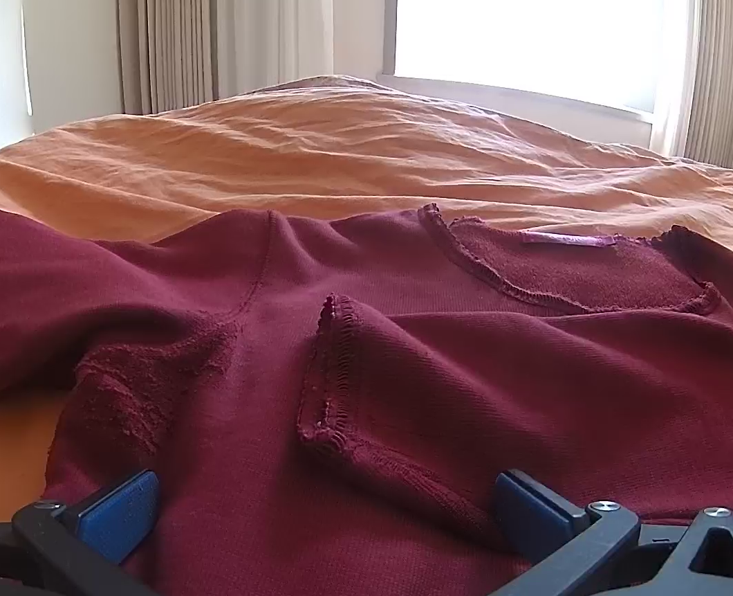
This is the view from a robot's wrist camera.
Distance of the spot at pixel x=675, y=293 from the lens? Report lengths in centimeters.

The spot at pixel x=675, y=293 sits about 23.7 cm away.

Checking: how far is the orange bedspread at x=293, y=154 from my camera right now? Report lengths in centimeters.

The camera is 39.8 cm from the orange bedspread at x=293, y=154.

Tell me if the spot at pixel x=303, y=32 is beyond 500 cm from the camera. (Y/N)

N.

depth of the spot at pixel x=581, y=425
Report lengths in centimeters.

15.9 cm from the camera.

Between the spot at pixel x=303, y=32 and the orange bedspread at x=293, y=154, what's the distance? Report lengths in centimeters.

It's about 218.6 cm.

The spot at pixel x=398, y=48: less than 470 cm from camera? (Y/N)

Y.

